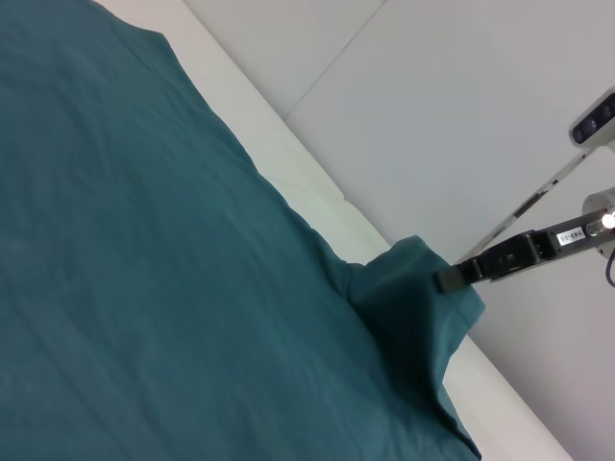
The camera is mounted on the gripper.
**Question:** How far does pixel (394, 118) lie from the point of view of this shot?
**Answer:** 88.6 centimeters

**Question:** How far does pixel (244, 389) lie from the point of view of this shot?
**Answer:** 34.9 centimeters

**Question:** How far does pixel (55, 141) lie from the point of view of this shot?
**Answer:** 40.4 centimeters

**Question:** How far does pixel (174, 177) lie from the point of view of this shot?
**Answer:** 49.8 centimeters

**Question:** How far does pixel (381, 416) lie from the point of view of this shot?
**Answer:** 44.4 centimeters

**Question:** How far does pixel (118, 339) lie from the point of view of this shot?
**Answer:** 30.3 centimeters

